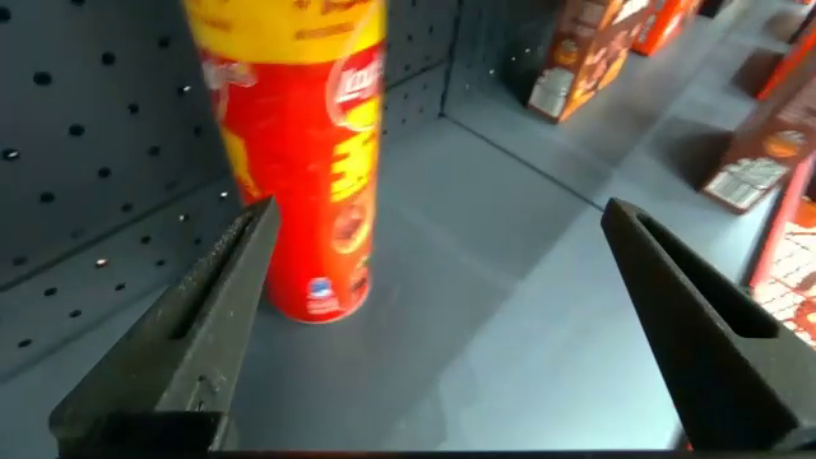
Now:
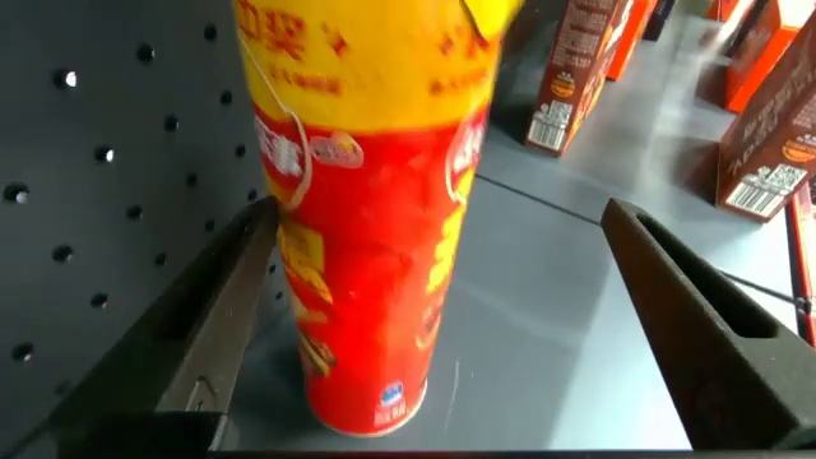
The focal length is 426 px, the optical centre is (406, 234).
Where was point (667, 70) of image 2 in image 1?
[711, 51]
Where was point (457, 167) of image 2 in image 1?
[340, 99]
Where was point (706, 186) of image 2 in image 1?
[698, 173]
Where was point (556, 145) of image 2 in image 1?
[555, 112]
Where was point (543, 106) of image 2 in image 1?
[546, 72]
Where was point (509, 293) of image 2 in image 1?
[462, 236]
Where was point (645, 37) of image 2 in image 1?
[701, 12]
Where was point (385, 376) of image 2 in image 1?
[308, 270]
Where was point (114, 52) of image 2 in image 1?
out of view
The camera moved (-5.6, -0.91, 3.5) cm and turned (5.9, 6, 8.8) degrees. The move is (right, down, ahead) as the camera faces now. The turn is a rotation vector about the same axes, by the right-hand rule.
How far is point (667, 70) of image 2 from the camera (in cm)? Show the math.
In image 1: (711, 51)
Lens distortion: small
Without the rotation = (711, 51) rotated by (-5.9, -6, -8.8) degrees = (613, 74)
Shift in x = 613 - 667 = -54 px
Pixels from centre = 613 - 406 = 207 px
Depth = (focal length · move right - pixels from centre · move ahead) / shift = (426 · (-5.6) - 207 · 3.5) / (-54) = (-2385.6 - 724.5) / (-54) = -3110.1 / (-54) = 57.6 cm
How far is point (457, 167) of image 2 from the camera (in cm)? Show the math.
In image 1: (340, 99)
Lens distortion: small
Without the rotation = (340, 99) rotated by (-5.9, -6, -8.8) degrees = (279, 158)
Shift in x = 279 - 457 = -178 px
Pixels from centre = 279 - 406 = -127 px
Depth = (focal length · move right - pixels from centre · move ahead) / shift = (426 · (-5.6) - (-127) · 3.5) / (-178) = (-2385.6 - (-444.5)) / (-178) = -1941.1 / (-178) = 10.9 cm
